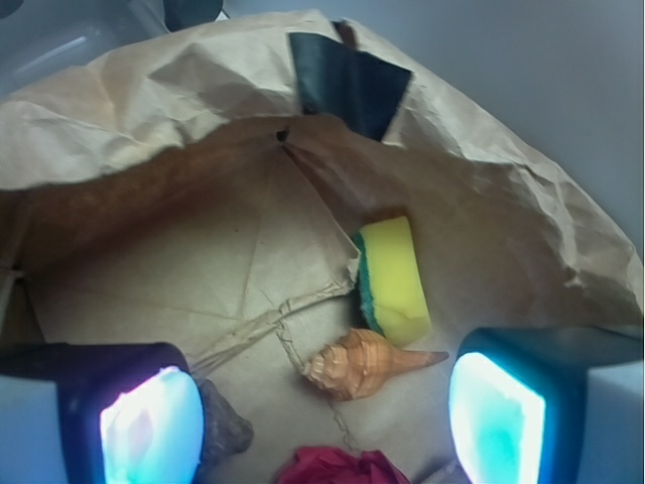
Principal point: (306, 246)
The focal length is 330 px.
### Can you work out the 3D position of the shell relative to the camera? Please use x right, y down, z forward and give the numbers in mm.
[26, 49, 140]

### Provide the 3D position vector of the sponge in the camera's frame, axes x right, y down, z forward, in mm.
[42, 15, 157]

